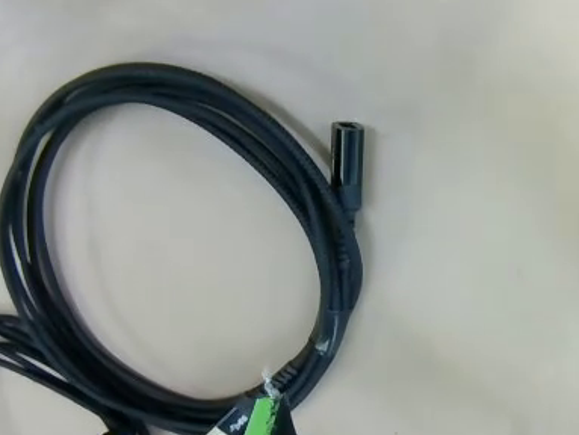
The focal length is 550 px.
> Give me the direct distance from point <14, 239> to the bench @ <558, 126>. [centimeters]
23.7 cm.
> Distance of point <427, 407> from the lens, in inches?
9.1 in.
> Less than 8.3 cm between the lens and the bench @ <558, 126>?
No.
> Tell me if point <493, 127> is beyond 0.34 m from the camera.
No.
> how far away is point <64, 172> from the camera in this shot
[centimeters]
23.6 cm.
